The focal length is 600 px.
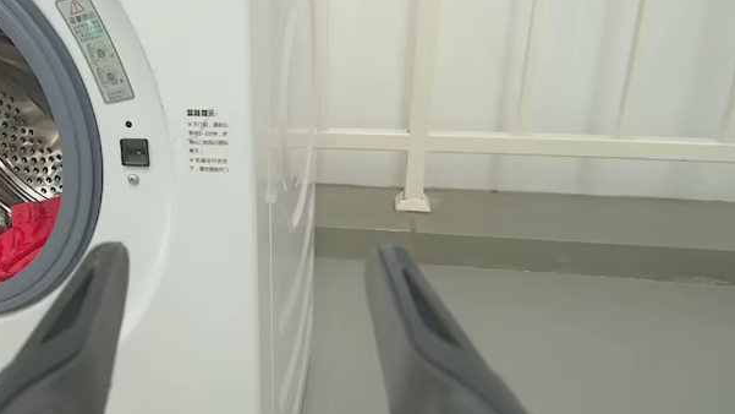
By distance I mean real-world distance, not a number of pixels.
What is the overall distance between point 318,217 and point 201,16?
968mm

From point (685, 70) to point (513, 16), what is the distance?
358 millimetres

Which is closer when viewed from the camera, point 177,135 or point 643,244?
point 177,135

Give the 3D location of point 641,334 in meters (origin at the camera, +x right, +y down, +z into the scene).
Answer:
(0.446, 0.215, 1.132)

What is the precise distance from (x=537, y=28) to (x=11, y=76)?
102.3cm

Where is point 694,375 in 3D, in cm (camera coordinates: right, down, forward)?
(48.2, 25.6, 103.4)

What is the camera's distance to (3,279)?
499mm

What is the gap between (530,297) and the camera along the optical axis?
1.23 m

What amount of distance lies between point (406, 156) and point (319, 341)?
0.53 metres

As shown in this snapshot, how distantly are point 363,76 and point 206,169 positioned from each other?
1009 mm

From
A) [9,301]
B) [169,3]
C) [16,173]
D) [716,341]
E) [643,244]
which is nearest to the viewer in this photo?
[169,3]

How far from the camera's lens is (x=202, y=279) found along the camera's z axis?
45.2 cm

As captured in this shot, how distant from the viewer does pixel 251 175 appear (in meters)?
0.42

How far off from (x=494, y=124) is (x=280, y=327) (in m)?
0.97

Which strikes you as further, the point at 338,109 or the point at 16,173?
the point at 338,109

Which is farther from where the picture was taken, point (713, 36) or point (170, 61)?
point (713, 36)

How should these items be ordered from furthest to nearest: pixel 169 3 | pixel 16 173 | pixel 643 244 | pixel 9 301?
1. pixel 643 244
2. pixel 16 173
3. pixel 9 301
4. pixel 169 3

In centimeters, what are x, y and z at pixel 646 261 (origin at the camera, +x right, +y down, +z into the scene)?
(52.3, 10.6, 130.9)

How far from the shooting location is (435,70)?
1.40 metres

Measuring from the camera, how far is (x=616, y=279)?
1.31 meters

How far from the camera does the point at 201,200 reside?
42.9 centimetres

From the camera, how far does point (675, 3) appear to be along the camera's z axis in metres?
1.34

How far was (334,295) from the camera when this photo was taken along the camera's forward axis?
3.836ft
